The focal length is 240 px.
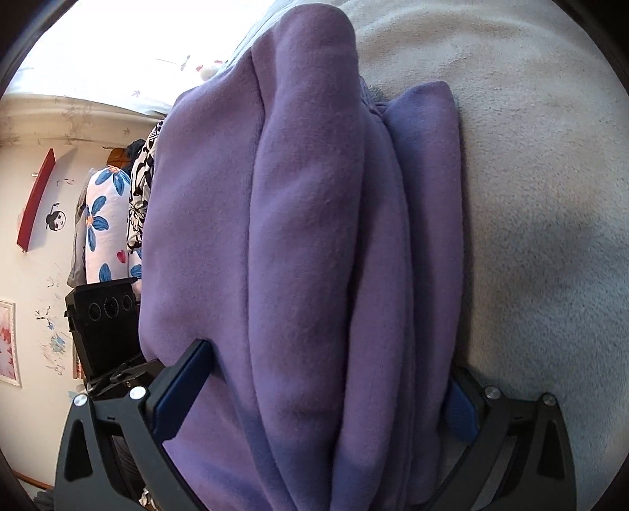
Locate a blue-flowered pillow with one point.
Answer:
[102, 220]

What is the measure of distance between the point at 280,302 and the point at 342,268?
0.060ft

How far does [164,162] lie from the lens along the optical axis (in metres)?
0.112

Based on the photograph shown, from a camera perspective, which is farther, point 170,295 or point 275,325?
point 170,295

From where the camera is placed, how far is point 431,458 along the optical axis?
0.249ft

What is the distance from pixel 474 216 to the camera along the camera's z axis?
7.6 centimetres

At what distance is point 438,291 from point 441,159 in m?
0.050

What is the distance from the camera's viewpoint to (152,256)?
0.121m

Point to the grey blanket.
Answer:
[543, 197]

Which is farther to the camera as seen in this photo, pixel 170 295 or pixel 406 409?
pixel 170 295

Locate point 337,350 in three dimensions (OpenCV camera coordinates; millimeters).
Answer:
(6, 22, 65)

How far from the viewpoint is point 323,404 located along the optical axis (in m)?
0.064

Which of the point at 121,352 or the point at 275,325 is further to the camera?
the point at 121,352

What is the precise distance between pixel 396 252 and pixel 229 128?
83mm

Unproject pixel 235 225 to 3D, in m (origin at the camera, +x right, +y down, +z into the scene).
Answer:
(-0.030, -0.017, 0.085)

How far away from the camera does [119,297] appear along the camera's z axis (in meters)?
0.196

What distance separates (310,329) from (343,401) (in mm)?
28

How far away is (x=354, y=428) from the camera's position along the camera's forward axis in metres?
0.062

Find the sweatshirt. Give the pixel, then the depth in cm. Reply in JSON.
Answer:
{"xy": [315, 236], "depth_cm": 5.9}

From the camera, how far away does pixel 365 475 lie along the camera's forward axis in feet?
0.194
